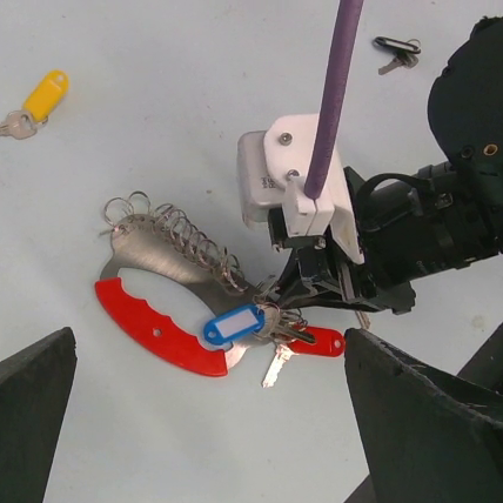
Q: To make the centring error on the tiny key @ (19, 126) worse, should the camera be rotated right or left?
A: right
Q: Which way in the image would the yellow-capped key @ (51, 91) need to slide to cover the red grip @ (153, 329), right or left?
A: right
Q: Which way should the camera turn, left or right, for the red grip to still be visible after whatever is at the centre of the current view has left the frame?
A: left
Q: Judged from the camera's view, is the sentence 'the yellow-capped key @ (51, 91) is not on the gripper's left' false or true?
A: false
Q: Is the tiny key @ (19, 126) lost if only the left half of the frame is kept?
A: no
